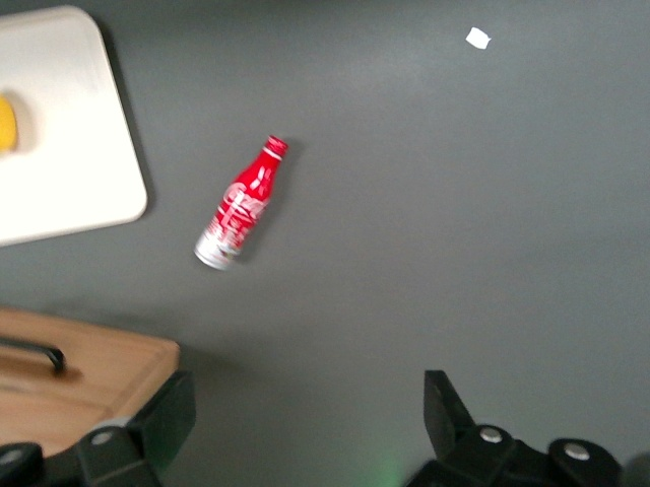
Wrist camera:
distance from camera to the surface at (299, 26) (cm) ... 49.6
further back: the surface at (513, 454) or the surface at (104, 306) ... surface at (104, 306)
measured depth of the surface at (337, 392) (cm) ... 61.2
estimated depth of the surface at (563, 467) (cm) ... 8.6
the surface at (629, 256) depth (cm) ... 57.4
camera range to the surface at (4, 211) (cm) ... 53.8
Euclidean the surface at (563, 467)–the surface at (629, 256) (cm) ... 62.7
